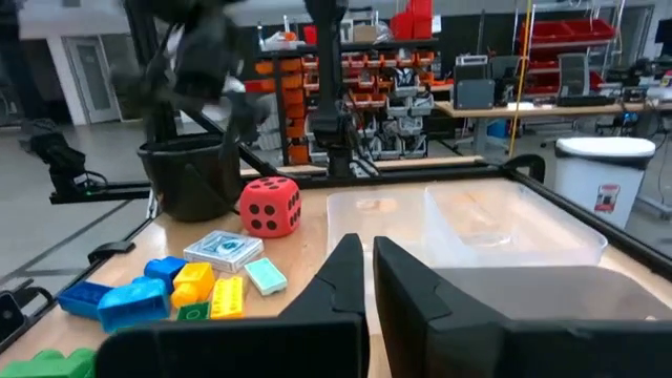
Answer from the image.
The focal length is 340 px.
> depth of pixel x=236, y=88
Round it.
0.4m.
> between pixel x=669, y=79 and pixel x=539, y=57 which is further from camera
Pixel x=539, y=57.
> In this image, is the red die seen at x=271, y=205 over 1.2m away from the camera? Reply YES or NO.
NO.
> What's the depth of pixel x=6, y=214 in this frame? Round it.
2.9m.
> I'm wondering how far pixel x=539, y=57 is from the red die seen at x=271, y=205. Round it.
5.3m.
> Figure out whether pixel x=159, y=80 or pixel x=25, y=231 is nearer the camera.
Pixel x=159, y=80.
